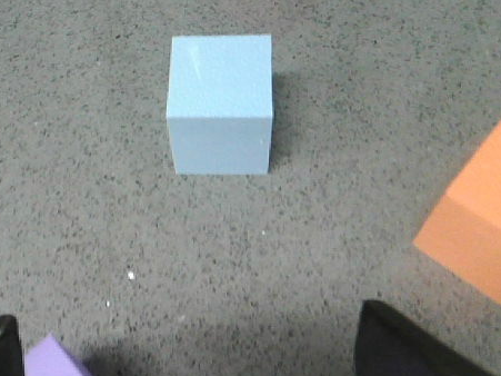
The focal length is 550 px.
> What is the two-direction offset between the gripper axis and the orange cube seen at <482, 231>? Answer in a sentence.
It's 14.1 cm right and 3.8 cm down.
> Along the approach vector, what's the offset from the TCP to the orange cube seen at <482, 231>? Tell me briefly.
15.0 cm or so.
